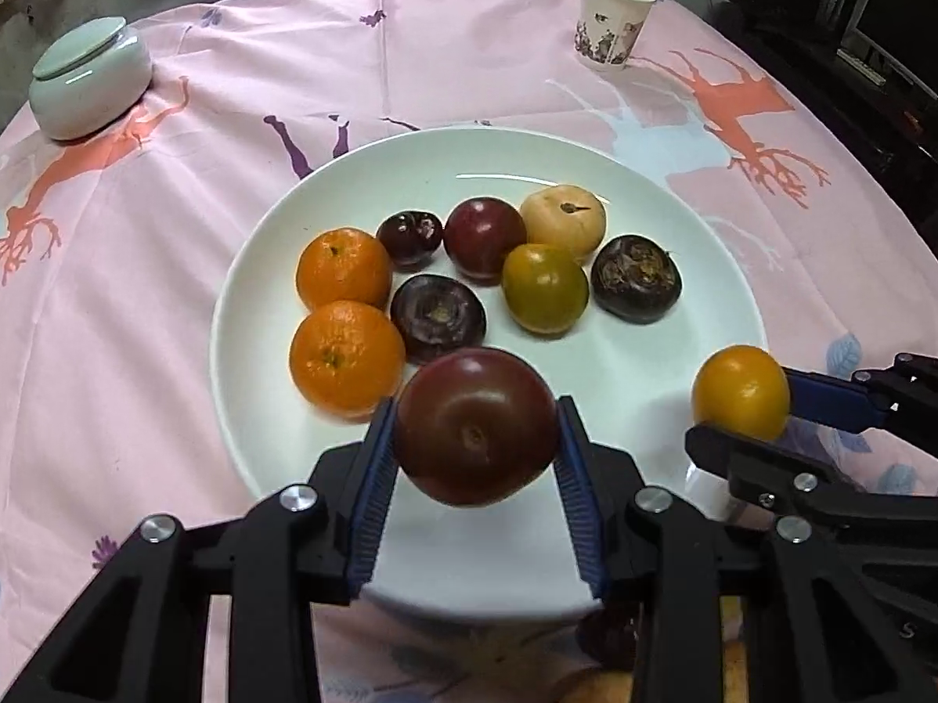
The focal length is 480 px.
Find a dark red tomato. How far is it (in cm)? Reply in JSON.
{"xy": [476, 425], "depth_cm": 9.9}
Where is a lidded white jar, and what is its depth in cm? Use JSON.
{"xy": [88, 75], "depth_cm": 29.4}
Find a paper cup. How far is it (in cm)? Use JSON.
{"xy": [613, 20], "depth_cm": 36.7}
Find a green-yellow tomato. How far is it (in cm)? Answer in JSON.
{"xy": [545, 288], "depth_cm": 20.7}
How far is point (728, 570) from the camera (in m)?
0.062
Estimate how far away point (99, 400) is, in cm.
18.7
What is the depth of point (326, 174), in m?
0.248
